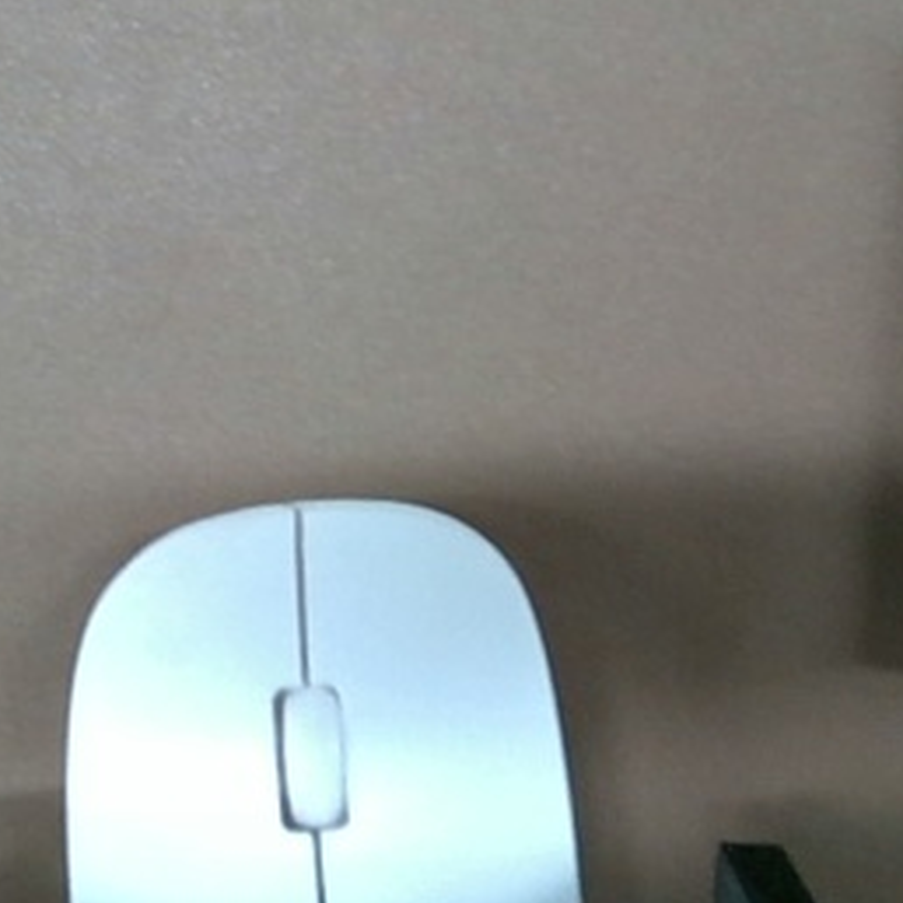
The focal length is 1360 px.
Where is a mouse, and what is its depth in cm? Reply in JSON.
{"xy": [316, 782], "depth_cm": 14.5}
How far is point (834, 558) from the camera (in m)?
0.16
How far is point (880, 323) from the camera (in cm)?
16.3
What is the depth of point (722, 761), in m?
0.17
